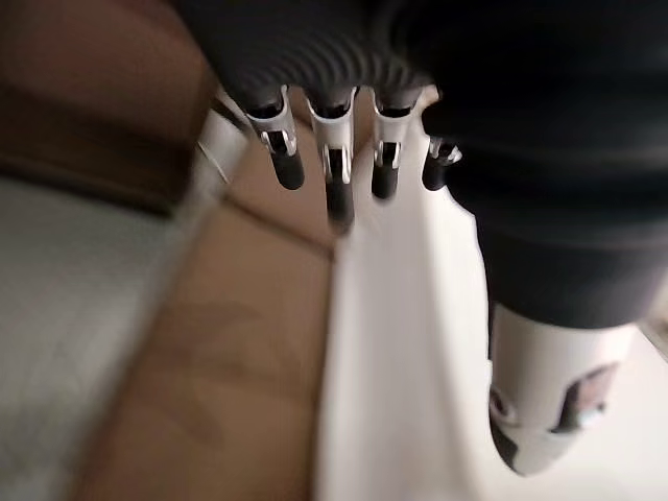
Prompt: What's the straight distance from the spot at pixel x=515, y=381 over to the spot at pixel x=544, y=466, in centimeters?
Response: about 3.1 centimeters

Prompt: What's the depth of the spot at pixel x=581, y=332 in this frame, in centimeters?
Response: about 6.4 centimeters

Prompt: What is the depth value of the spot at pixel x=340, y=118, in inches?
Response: about 5.2 inches

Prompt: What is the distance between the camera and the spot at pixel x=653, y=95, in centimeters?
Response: about 4.1 centimeters

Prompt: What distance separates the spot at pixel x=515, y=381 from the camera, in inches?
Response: about 3.1 inches

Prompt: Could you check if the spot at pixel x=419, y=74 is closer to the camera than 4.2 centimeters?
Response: no

